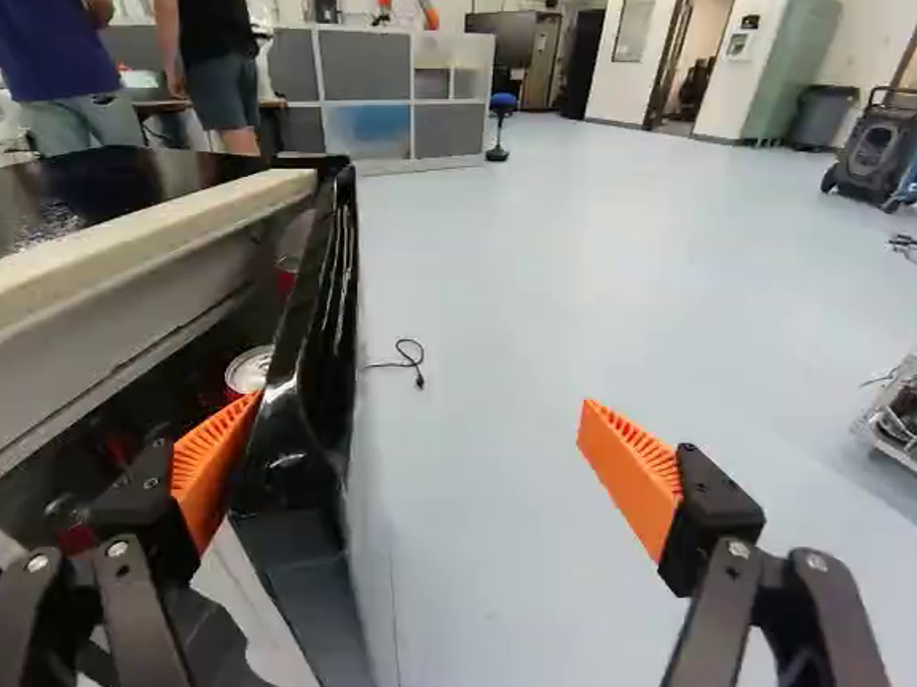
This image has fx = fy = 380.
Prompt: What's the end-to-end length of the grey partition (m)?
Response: 0.79

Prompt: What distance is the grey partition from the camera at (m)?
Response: 3.38

